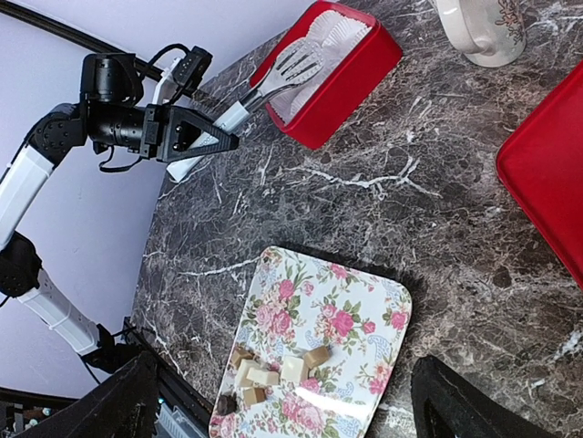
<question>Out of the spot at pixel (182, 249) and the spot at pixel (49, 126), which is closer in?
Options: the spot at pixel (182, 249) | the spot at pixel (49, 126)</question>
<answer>the spot at pixel (49, 126)</answer>
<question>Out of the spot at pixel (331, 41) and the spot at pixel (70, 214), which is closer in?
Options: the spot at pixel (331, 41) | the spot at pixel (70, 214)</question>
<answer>the spot at pixel (331, 41)</answer>
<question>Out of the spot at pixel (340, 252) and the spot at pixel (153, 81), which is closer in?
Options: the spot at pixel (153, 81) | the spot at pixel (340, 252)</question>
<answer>the spot at pixel (340, 252)</answer>
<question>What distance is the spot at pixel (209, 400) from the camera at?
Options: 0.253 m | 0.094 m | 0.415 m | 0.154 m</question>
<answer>0.415 m</answer>
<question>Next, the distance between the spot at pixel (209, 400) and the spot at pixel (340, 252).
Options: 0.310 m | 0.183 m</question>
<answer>0.310 m</answer>
